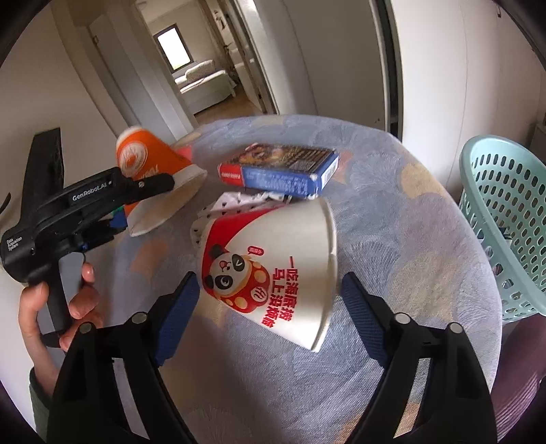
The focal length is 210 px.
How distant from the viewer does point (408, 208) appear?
0.13 metres

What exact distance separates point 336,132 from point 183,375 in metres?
0.26

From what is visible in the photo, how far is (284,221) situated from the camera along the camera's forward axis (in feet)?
0.39

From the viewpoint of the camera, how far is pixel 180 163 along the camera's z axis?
0.19 meters

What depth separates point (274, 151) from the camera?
17.9cm

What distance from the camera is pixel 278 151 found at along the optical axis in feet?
0.58

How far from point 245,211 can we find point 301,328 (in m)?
0.07

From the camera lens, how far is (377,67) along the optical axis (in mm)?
340

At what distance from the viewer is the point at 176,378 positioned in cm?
10.6

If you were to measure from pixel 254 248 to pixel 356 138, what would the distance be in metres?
0.16

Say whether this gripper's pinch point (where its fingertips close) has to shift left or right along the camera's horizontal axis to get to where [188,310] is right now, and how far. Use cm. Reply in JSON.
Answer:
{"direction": "left", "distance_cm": 4.4}

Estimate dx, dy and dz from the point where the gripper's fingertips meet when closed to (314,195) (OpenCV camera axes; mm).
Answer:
(27, -54, 12)

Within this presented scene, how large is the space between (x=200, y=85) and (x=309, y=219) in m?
3.64

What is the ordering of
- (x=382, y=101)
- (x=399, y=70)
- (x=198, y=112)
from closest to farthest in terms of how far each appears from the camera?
(x=399, y=70) → (x=382, y=101) → (x=198, y=112)

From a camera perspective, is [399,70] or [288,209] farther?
[399,70]

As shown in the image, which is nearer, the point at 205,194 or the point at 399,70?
the point at 205,194

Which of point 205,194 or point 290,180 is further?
point 205,194

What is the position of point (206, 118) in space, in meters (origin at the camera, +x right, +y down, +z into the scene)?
(-0.991, -1.546, 2.770)

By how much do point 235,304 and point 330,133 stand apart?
19.4 cm

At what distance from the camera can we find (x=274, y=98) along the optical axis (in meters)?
0.83

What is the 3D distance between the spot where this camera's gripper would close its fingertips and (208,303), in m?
0.05

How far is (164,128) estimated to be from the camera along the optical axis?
1822 mm

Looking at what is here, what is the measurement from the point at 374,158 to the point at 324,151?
0.05 meters

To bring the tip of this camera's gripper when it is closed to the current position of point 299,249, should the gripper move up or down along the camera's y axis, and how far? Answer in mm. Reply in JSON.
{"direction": "up", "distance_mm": 22}

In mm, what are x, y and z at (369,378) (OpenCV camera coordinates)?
(52, 84, 81)

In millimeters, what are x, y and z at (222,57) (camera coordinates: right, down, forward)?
(-1098, -3546, 3415)

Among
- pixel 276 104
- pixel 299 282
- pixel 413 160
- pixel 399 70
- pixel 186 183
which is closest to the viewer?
pixel 299 282
